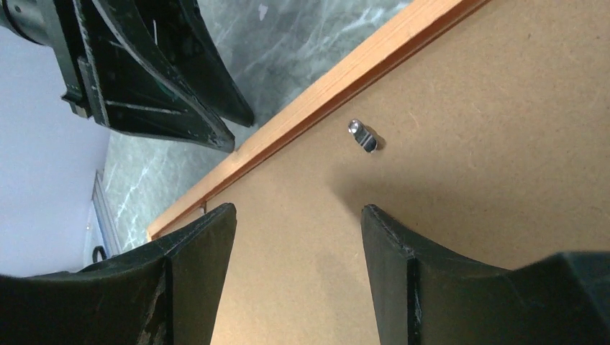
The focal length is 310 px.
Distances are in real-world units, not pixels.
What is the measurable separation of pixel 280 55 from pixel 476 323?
7.98 inches

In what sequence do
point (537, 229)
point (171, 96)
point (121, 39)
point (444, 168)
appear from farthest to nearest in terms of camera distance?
point (171, 96) → point (121, 39) → point (444, 168) → point (537, 229)

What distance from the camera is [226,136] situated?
8.30 inches

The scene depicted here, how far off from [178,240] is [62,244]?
2.539 ft

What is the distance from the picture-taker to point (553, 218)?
110 mm

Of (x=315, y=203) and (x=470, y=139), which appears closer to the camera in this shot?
(x=470, y=139)

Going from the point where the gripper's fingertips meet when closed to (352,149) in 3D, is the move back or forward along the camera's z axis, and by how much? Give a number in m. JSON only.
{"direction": "forward", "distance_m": 0.022}

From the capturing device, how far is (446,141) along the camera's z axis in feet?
0.448

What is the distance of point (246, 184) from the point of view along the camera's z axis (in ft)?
0.776

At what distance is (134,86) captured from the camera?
0.635 ft

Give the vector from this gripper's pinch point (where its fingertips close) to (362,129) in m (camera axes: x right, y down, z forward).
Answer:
(0.033, -0.041, 0.013)

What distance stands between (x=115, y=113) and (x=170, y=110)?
0.035m

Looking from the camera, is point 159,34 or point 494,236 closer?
point 494,236

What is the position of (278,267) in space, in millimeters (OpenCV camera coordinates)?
(-22, 65, 212)

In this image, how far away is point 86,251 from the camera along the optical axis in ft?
2.277

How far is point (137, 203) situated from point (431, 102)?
43.5 centimetres

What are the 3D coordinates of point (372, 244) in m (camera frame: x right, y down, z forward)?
(0.024, 0.029, 0.122)

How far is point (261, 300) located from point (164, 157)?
230mm

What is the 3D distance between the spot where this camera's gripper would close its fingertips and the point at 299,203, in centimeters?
5.0

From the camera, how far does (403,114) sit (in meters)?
0.150

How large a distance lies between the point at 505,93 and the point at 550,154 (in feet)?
0.093

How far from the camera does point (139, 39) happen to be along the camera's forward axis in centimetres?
16.5

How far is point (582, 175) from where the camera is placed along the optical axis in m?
0.105

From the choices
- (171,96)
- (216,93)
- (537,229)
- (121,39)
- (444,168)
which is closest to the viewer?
(537,229)

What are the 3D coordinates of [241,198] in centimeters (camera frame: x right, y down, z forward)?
(-5.3, 2.1, 24.0)

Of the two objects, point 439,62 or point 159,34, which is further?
point 159,34

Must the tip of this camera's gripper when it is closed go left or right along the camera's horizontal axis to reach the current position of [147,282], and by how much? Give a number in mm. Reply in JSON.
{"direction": "left", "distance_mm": 31}
